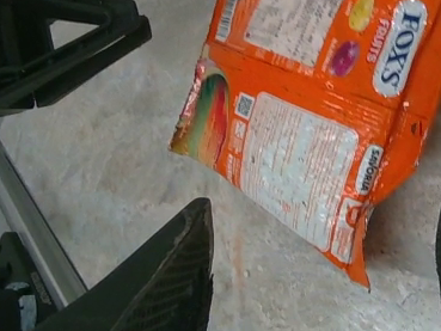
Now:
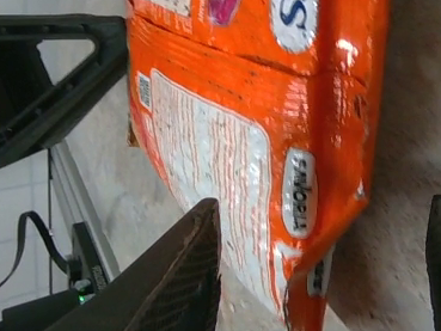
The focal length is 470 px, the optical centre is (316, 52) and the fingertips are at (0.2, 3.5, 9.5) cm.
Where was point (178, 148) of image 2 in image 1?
[274, 143]
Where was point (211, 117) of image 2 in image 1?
[316, 124]
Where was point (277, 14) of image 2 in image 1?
[379, 76]
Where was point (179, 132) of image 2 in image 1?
[280, 132]
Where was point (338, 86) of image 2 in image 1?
[406, 116]
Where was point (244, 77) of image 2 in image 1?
[350, 104]
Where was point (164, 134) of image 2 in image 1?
[259, 134]
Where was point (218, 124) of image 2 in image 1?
[321, 128]
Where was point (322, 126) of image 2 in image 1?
[392, 135]
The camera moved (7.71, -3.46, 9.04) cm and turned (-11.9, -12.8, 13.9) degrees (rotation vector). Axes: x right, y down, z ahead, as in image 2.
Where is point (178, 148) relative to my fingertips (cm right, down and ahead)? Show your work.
Same point in image 1: (274, 143)
Lens distortion: small
Without the rotation = (274, 143) rotated by (11.9, 12.8, -13.9) degrees = (390, 40)
Disparity in x = 390 − 178 = 212 px
Pixels from centre = 390 − 316 = 74 px
Depth = (focal length × move right − pixels from centre × move ahead) ÷ disparity = (470 × 7.71 − 74 × 9.04) ÷ 212 = (3623.7 − 668.96) ÷ 212 = 2954.74 ÷ 212 = 13.9 cm
Right of the camera = (x − centre x) × depth ÷ focal length = (178 − 316) × 13.9 ÷ 470 = -4.1 cm
Down from the camera = (y − centre y) × depth ÷ focal length = (148 − 52) × 13.9 ÷ 470 = 2.8 cm
Offset = (right, down, depth) − fingertips = (-4.1, 2.8, 13.9) − (0.2, 3.5, 9.5) = (-4.3, -0.7, 4.4) cm
If I closed now, would that point be between the fingertips? no
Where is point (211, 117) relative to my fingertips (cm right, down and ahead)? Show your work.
Same point in image 1: (316, 124)
Lens distortion: small
Without the rotation = (316, 124) rotated by (11.9, 12.8, -13.9) degrees = (427, 12)
Disparity in x = 427 − 211 = 216 px
Pixels from centre = 427 − 316 = 111 px
Depth = (focal length × move right − pixels from centre × move ahead) ÷ disparity = (470 × 7.71 − 111 × 9.04) ÷ 216 = (3623.7 − 1003.44) ÷ 216 = 2620.26 ÷ 216 = 12.1 cm
Right of the camera = (x − centre x) × depth ÷ focal length = (211 − 316) × 12.1 ÷ 470 = -2.7 cm
Down from the camera = (y − centre y) × depth ÷ focal length = (117 − 52) × 12.1 ÷ 470 = 1.7 cm
Offset = (right, down, depth) − fingertips = (-2.7, 1.7, 12.1) − (0.2, 3.5, 9.5) = (-2.9, -1.8, 2.6) cm
If I closed now, would that point be between the fingertips? no
